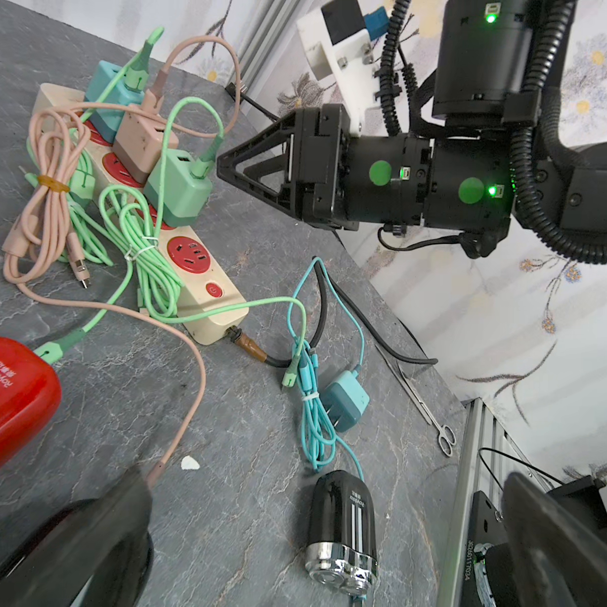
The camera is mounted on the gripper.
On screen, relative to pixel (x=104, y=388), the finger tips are lower.
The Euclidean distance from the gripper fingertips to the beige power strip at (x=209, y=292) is 22 centimetres.
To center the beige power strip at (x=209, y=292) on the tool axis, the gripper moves 10 centimetres to the left and 3 centimetres down.
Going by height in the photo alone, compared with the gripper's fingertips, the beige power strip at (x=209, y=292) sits higher.
